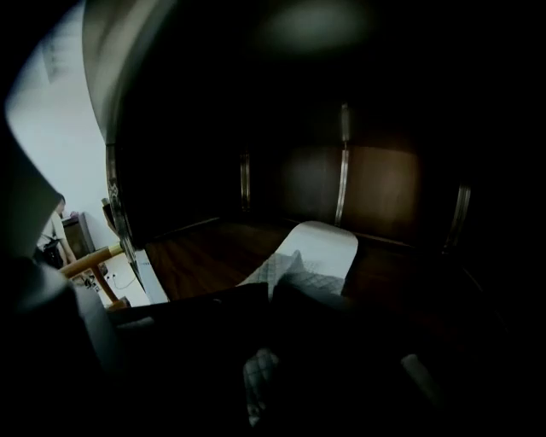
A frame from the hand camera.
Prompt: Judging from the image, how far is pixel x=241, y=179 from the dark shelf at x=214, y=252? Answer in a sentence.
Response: In the real scene, pixel x=241, y=179 and the dark shelf at x=214, y=252 are separated by 0.357 m, point to point.

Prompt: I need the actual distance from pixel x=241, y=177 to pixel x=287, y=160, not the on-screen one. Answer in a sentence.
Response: The estimated distance from pixel x=287, y=160 to pixel x=241, y=177 is 0.207 m.

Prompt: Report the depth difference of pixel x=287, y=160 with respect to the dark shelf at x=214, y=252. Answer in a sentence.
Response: Relative to the dark shelf at x=214, y=252, pixel x=287, y=160 is further back by 0.163 m.

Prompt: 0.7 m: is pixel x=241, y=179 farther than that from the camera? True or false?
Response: False

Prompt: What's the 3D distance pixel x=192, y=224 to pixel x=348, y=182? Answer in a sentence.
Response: The actual distance between pixel x=192, y=224 and pixel x=348, y=182 is close to 0.465 m.

